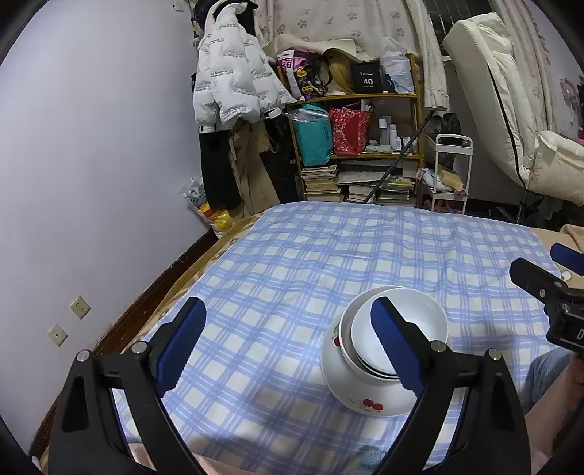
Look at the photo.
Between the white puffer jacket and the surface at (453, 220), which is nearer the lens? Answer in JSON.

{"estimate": "surface at (453, 220)"}

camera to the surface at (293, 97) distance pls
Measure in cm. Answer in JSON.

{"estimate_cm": 99.5}

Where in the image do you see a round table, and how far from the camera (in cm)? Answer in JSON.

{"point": null, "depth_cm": null}

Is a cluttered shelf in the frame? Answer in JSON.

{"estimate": true}

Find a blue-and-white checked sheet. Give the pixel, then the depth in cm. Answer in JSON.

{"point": [292, 263], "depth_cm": 46.1}

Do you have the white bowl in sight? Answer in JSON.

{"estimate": true}

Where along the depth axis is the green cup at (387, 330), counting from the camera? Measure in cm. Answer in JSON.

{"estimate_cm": null}

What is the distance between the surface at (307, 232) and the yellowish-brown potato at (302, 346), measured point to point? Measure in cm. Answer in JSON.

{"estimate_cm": null}

